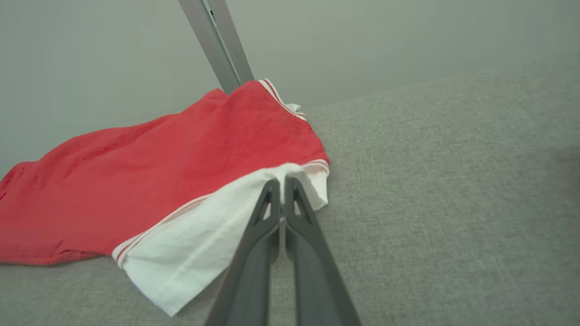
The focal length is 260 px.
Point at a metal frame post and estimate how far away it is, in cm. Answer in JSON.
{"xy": [211, 32], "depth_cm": 48.0}
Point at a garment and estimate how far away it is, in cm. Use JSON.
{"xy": [164, 172], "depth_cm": 24.6}
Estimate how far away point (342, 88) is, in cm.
54.1
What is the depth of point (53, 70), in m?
0.556
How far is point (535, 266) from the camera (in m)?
0.115
